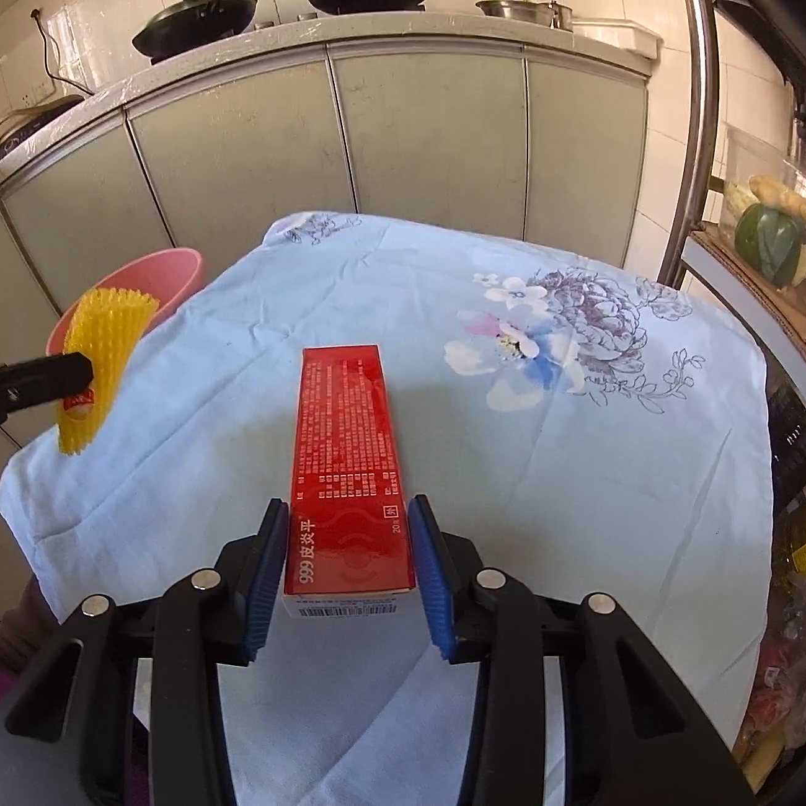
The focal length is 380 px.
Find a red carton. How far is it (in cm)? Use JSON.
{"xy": [347, 552], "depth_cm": 11.3}
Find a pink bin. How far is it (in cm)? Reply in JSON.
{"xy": [168, 275], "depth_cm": 46.0}
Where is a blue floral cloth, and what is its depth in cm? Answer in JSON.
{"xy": [578, 412], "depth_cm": 20.3}
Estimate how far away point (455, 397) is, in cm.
22.6
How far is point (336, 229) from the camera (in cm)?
38.0
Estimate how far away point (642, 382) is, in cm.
20.5
